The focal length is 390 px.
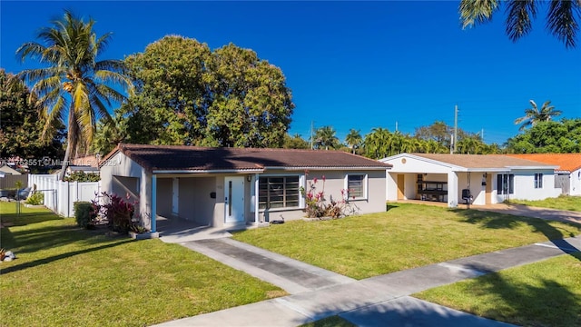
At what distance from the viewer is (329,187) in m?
18.7

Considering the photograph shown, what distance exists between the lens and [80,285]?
7609 mm

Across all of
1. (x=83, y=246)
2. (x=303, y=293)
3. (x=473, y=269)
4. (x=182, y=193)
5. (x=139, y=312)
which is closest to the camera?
(x=139, y=312)

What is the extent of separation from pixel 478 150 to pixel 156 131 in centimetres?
3438

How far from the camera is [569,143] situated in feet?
148

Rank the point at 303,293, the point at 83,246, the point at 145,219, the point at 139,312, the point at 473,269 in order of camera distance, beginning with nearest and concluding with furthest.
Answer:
the point at 139,312
the point at 303,293
the point at 473,269
the point at 83,246
the point at 145,219

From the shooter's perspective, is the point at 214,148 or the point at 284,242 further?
the point at 214,148

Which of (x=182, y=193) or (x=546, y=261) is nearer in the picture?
(x=546, y=261)

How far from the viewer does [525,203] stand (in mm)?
26031

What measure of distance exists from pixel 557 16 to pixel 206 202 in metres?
13.0

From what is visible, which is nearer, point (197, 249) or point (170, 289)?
point (170, 289)

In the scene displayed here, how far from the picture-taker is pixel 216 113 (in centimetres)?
2888

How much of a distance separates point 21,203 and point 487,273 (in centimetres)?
2561

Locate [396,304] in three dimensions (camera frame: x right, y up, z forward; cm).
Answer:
(188, -251, 685)

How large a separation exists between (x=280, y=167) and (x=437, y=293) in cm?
1003

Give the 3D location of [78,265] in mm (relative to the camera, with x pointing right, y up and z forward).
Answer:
(-5002, -2410, 9102)

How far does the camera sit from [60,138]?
3631 cm

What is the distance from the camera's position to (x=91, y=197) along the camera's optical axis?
1803cm

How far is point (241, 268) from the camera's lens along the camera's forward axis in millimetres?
9328

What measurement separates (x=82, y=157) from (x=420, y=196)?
34830 mm

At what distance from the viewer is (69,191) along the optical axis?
17438 mm

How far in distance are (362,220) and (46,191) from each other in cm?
1730

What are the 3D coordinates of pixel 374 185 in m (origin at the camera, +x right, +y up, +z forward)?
(4.49, -1.19, 20.64)
